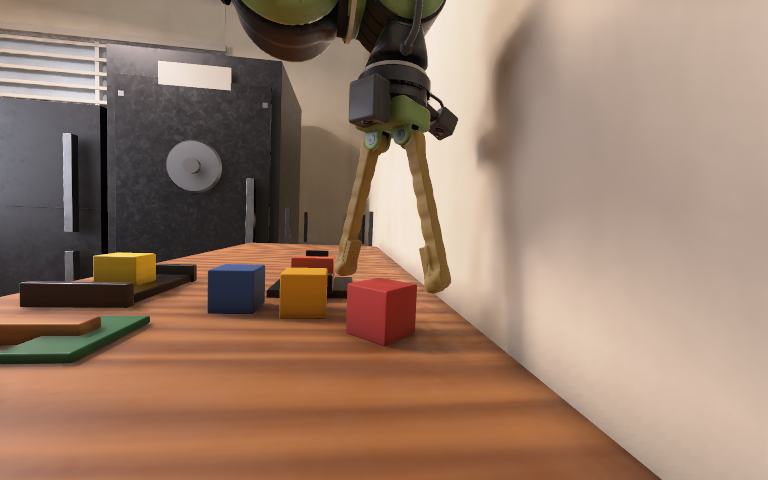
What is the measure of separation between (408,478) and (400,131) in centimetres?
24.8

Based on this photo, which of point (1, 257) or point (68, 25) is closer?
point (1, 257)

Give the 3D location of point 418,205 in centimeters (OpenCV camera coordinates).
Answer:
(3.0, -3.0, 27.0)

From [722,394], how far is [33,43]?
385.5 cm

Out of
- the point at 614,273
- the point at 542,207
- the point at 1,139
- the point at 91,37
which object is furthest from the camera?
the point at 91,37

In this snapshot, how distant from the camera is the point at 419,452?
148 millimetres

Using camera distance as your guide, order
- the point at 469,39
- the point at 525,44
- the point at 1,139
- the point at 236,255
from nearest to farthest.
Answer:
the point at 525,44 < the point at 469,39 < the point at 236,255 < the point at 1,139

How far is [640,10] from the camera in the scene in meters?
0.155

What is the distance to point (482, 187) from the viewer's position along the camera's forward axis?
1.081 ft

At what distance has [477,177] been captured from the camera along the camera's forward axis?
34.3 centimetres

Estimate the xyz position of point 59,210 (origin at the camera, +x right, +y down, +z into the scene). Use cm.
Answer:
(-171.4, -15.6, 162.2)

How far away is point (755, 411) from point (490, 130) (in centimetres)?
27.1

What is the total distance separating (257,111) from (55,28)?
204.4 cm

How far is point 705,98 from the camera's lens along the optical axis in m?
0.125

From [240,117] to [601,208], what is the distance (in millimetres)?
1837

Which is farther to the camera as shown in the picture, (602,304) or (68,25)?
(68,25)

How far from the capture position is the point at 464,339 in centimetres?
29.8

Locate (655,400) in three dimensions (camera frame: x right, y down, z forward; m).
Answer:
(0.125, 0.074, 0.141)

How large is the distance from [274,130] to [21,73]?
7.590 ft

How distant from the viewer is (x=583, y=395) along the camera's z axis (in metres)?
0.183

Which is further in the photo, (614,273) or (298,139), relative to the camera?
(298,139)

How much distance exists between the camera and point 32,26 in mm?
2250

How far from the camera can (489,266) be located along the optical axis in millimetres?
308
